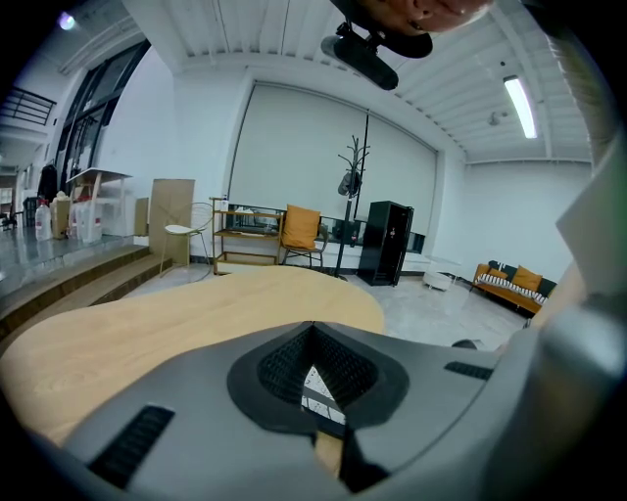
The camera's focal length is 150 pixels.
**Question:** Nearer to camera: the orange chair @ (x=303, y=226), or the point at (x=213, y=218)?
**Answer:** Checking the orange chair @ (x=303, y=226) against the point at (x=213, y=218), the one with less depth is the point at (x=213, y=218).

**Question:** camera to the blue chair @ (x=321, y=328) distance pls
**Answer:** The camera can't see the blue chair from here.

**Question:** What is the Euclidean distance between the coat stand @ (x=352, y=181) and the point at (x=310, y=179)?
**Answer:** The point at (x=310, y=179) lies at a distance from the coat stand @ (x=352, y=181) of about 0.60 m.

